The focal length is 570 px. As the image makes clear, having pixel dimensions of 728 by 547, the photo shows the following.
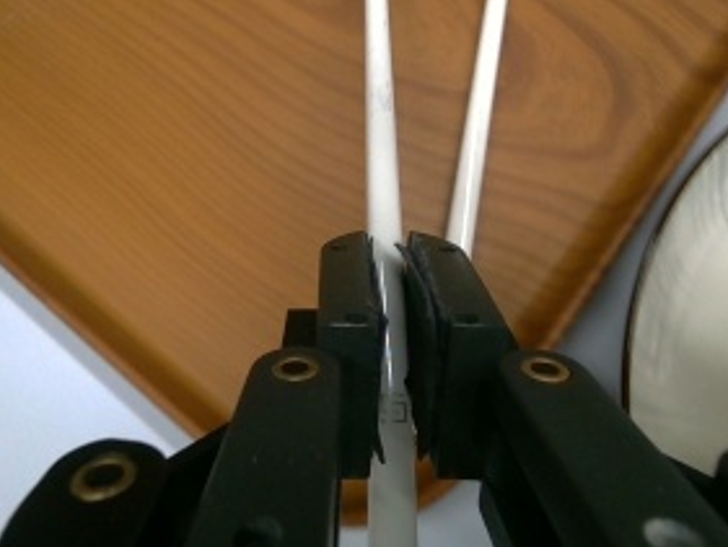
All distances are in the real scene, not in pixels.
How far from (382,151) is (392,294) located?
37mm

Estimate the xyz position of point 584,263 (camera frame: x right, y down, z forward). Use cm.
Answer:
(5.4, -0.3, 14.0)

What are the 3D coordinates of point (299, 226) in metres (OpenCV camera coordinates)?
(-0.017, -0.012, 0.148)

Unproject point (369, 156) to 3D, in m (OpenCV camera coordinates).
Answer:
(0.001, -0.026, 0.123)

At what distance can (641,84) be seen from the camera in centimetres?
15.8

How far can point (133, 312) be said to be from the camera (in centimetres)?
14.2

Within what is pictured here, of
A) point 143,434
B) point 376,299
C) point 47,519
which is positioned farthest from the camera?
point 143,434

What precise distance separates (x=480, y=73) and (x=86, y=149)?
4.44 inches

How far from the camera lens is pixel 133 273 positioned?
0.145m

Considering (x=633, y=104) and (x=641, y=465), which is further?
(x=633, y=104)

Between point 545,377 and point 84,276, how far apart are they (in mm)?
122

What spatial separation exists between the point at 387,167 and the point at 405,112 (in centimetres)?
4.4

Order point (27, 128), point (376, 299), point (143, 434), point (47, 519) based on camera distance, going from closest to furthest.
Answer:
point (47, 519), point (376, 299), point (143, 434), point (27, 128)

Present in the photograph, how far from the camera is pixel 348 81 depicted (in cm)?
15.9

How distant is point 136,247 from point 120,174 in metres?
0.022

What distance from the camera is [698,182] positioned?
123 millimetres

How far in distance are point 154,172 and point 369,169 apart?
67mm

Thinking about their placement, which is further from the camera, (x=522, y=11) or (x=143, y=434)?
(x=522, y=11)

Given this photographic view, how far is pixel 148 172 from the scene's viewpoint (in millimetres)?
152

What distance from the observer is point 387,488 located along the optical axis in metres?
0.089

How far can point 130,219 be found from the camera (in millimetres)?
149

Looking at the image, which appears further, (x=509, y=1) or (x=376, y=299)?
(x=509, y=1)

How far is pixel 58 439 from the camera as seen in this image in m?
0.136
